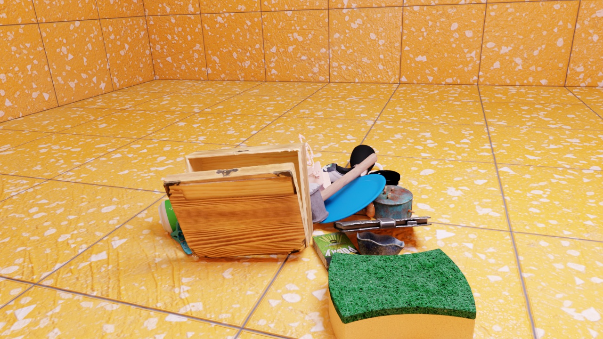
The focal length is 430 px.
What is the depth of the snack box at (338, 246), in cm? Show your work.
Edges: (317, 254), (349, 238)
Real size ≈ 8.1 cm
Size in pixels = √((349 − 317)² + (254 − 238)²) = 36 px
Depth = focal length × real size ÷ size in pixels = 430 × 8.1 ÷ 36 = 96.8 cm
